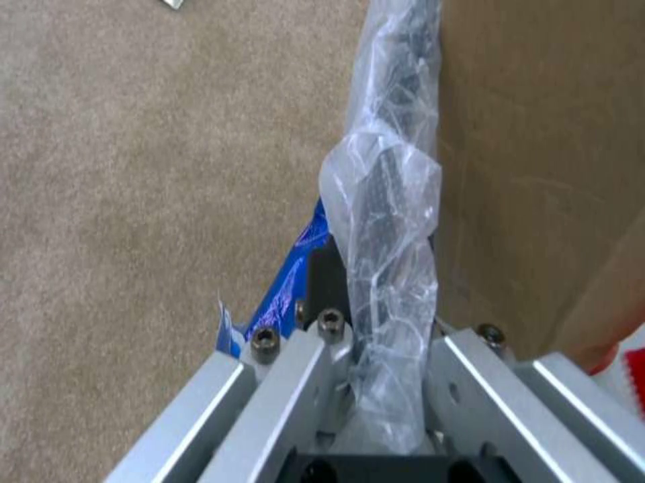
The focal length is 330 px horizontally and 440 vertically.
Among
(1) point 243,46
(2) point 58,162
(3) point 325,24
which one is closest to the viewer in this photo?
(2) point 58,162

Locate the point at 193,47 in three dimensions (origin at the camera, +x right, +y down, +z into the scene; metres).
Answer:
(-0.194, -0.224, 0.494)

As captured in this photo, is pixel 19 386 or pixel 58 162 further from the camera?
pixel 58 162

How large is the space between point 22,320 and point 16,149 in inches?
6.46

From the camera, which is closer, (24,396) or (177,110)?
(24,396)

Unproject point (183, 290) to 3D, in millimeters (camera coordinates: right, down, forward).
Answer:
(-166, 42, 392)

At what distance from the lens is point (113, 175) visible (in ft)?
1.353

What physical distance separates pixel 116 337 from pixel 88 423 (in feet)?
0.223

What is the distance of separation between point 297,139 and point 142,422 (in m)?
0.333

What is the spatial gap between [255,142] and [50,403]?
326 millimetres

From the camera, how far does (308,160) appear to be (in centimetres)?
47.9

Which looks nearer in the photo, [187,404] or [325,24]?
[187,404]

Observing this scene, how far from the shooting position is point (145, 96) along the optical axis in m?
0.454

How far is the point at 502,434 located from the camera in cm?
6.8

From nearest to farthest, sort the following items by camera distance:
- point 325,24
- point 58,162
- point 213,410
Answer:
point 213,410, point 58,162, point 325,24

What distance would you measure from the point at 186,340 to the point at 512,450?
1.215 feet

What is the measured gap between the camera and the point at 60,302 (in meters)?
0.360

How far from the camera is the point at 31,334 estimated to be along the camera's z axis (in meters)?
0.346

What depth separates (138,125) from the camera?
43.9 cm

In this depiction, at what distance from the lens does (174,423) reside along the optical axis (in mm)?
67

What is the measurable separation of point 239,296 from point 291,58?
0.306 metres

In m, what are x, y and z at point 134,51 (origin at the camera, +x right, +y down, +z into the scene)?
(-0.272, -0.210, 0.471)

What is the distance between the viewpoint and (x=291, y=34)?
543mm
